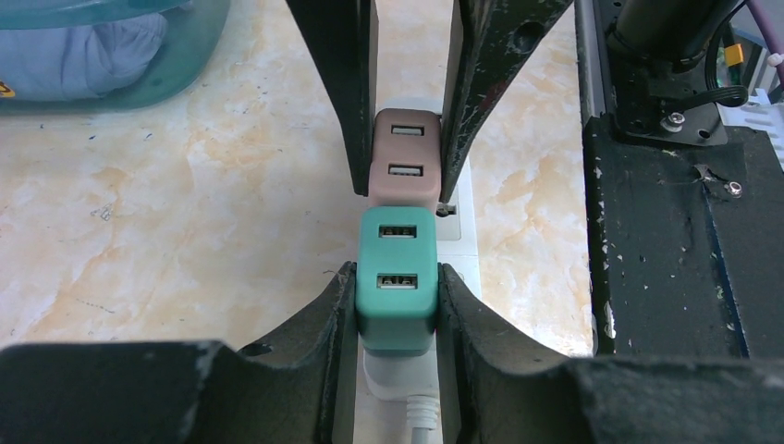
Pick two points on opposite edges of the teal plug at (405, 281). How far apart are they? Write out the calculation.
Physical span ≈ 2.4 cm
Edges: (357, 281), (436, 281)
Span in the image = 436 − 357 = 79 px
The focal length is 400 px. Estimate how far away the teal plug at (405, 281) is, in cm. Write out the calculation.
Distance = focal length × physical span / span in the image = 400 × 2.4 / 79 = 12.2 cm
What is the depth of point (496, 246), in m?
0.218
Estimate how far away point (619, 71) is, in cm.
28.2
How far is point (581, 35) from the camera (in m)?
0.319
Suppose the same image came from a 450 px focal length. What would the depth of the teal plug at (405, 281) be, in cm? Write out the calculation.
Distance = focal length × physical span / span in the image = 450 × 2.4 / 79 = 13.7 cm
